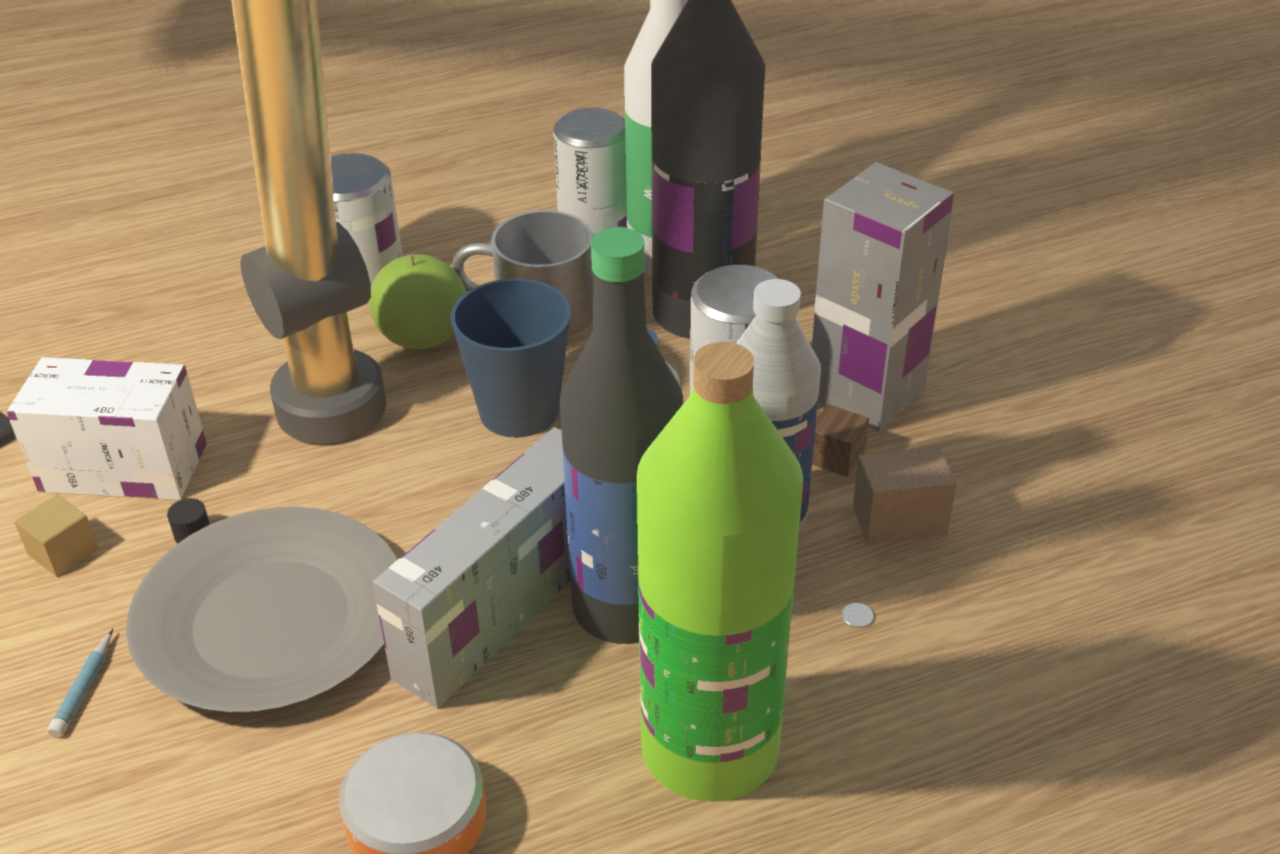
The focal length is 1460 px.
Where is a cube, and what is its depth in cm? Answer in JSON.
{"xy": [56, 535], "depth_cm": 102.4}
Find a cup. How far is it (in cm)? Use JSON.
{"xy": [518, 373], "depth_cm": 109.3}
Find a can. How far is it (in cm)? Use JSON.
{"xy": [413, 797], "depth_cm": 85.7}
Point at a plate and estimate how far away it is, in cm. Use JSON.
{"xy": [260, 609], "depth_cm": 101.1}
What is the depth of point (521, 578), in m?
0.972
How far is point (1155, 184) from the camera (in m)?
1.418
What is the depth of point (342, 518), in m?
1.054
